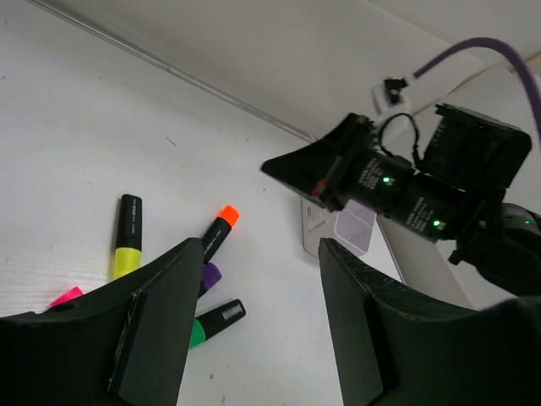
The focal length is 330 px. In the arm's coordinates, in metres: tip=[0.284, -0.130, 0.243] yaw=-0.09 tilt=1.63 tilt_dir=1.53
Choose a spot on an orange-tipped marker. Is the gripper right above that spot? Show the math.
Orange-tipped marker: at (224, 223)
Where the gripper would land: (84, 371)
Error right in the image ≈ 0.104 m
Error up in the image ≈ 0.209 m
Image right, in the arm's axes = (cos(yaw), sin(yaw)) = (cos(-0.09), sin(-0.09)) = (0.996, -0.090)
Image up, in the arm's axes = (-sin(yaw), cos(yaw)) = (0.090, 0.996)
Move = error right · image right + error up · image up = 0.104 · (0.996, -0.090) + 0.209 · (0.090, 0.996) = (0.122, 0.199) m
Target = tip + move = (0.284, -0.130) + (0.122, 0.199) = (0.406, 0.069) m
Distance to move = √(0.122² + 0.199²) = 0.233 m
Lined up (within 0.02 m)? 0.233 ≥ 0.02, so no
